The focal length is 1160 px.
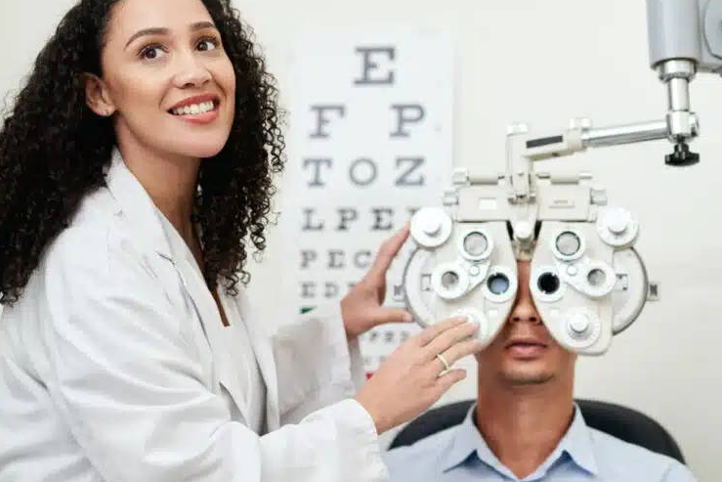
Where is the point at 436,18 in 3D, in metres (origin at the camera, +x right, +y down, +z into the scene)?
(0.14, -0.40, 2.10)

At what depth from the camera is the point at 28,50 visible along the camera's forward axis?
219 cm

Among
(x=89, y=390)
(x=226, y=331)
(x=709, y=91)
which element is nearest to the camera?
(x=89, y=390)

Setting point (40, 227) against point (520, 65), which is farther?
point (520, 65)

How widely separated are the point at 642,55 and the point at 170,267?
102 centimetres

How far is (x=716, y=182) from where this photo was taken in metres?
1.98

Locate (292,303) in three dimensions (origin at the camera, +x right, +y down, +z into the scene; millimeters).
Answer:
(-121, 111, 2052)

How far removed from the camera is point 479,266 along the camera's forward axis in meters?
1.49

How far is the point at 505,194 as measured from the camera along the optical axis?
153 cm

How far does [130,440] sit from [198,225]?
50 cm

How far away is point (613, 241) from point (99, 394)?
0.66m

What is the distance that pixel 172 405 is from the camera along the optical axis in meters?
1.24

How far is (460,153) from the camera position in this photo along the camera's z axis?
6.74 feet

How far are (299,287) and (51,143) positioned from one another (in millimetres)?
692

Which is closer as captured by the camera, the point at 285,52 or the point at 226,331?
the point at 226,331

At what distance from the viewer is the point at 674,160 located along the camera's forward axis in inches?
56.4

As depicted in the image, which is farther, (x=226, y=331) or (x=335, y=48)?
(x=335, y=48)

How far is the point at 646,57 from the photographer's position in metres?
2.03

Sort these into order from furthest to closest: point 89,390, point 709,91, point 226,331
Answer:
1. point 709,91
2. point 226,331
3. point 89,390

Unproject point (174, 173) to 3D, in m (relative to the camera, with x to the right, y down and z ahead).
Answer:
(-0.24, -0.09, 1.52)

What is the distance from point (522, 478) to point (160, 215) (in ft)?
2.02

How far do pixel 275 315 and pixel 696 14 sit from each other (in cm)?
93

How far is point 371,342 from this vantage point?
2.03 meters
